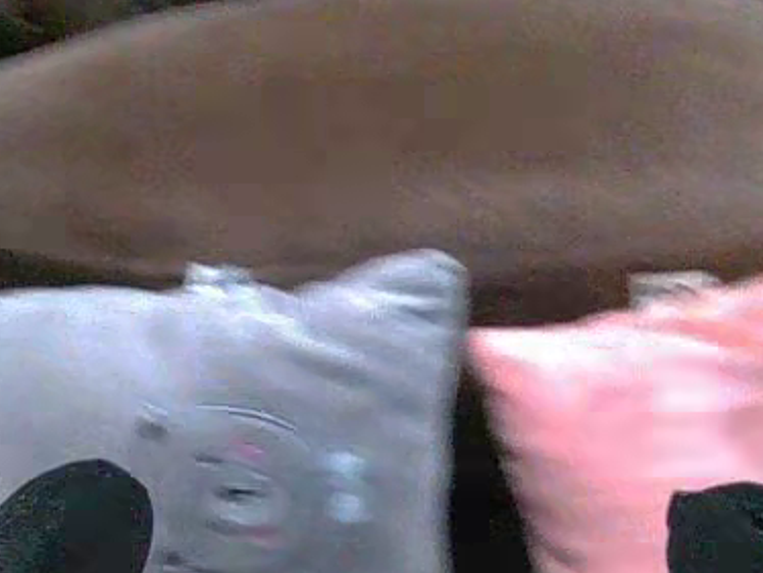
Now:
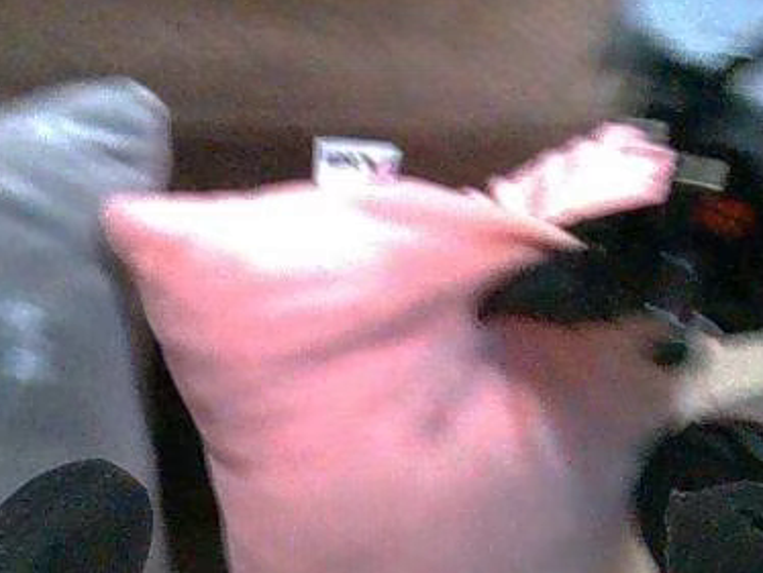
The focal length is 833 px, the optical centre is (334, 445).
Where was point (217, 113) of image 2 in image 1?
[497, 262]
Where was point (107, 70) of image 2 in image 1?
[397, 238]
